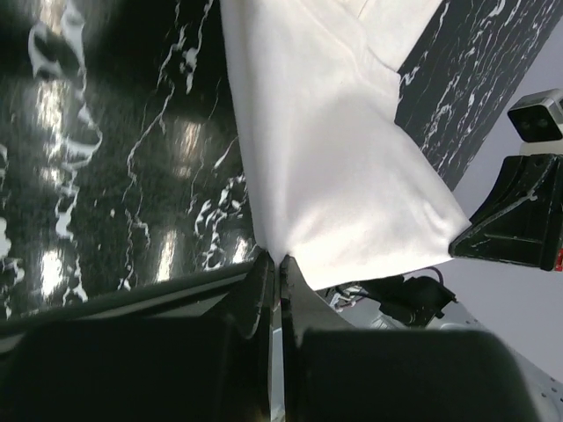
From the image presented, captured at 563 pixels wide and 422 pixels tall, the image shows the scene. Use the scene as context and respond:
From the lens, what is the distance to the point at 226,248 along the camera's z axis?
1.143ft

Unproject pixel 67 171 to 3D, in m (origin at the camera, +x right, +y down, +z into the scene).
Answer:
(-0.132, -0.026, 0.208)

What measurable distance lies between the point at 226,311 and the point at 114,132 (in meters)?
0.177

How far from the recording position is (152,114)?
0.222 metres

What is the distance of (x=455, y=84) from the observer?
46.8 centimetres

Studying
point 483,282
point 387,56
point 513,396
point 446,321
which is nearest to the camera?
point 513,396

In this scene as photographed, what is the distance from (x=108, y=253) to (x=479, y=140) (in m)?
0.676

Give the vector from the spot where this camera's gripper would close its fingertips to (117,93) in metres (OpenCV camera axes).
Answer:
(-0.096, -0.091, 0.052)

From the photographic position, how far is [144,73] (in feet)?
0.671

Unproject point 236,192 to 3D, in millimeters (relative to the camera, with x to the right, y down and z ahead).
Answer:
(-42, -19, 313)

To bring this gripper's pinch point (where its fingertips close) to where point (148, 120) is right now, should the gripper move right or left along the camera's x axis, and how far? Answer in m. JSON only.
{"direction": "left", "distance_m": 0.086}

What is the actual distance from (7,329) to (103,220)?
0.104 metres

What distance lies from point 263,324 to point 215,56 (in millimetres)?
205

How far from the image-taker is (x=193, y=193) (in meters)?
0.281

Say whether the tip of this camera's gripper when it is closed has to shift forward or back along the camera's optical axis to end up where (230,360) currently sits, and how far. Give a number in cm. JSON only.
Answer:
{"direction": "back", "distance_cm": 10.9}

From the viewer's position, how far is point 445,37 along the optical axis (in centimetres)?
38.9

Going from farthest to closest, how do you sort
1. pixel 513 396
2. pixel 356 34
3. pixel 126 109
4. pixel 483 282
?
1. pixel 483 282
2. pixel 356 34
3. pixel 126 109
4. pixel 513 396

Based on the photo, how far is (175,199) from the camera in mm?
272

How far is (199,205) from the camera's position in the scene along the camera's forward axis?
0.293 metres

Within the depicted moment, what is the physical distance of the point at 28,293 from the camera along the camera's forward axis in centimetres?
23.6

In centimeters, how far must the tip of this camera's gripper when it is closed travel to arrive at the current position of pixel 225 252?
21.2

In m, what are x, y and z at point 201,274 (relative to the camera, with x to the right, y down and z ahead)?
(-0.083, 0.061, 0.347)

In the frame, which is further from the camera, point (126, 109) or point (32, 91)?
point (126, 109)

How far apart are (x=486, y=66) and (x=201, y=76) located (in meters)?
0.467

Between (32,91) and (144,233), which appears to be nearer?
(32,91)

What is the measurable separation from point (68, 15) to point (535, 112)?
361mm

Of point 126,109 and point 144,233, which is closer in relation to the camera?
point 126,109
